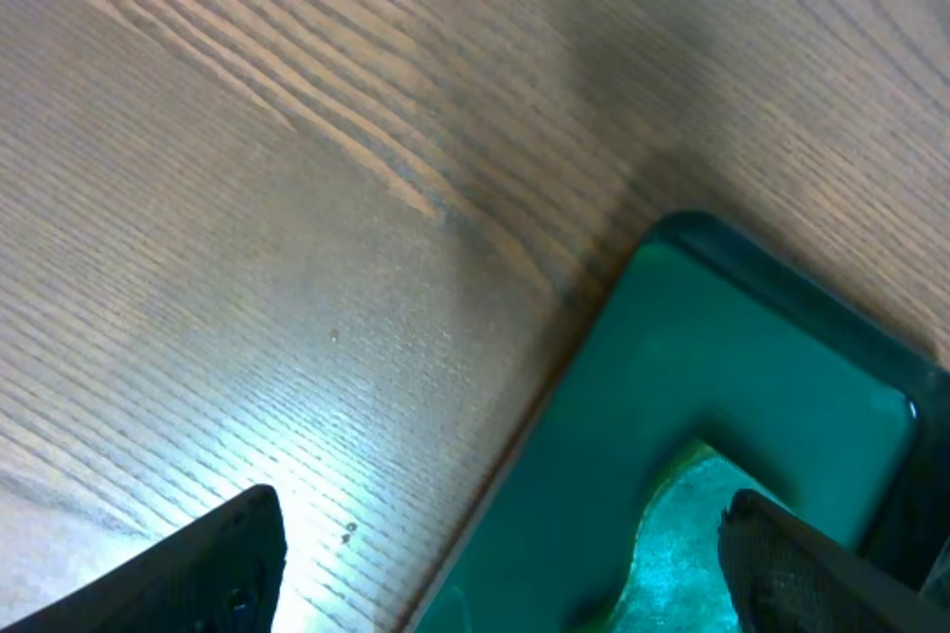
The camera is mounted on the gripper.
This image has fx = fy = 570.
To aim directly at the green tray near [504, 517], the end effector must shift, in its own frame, down.
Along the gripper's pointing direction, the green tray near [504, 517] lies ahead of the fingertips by 12.2 cm.
